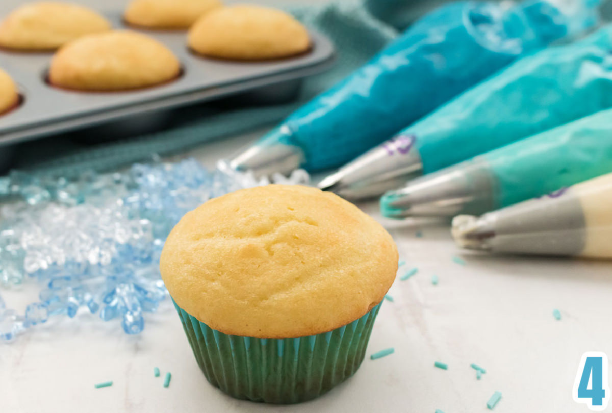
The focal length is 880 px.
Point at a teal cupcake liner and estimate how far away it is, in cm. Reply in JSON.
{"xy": [279, 359], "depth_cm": 26.0}
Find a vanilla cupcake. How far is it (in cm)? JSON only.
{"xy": [277, 289], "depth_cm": 25.5}
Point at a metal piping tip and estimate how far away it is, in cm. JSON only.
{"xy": [440, 196], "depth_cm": 35.3}
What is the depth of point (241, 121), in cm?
46.0
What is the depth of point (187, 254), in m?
0.267
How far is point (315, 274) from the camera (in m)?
0.259
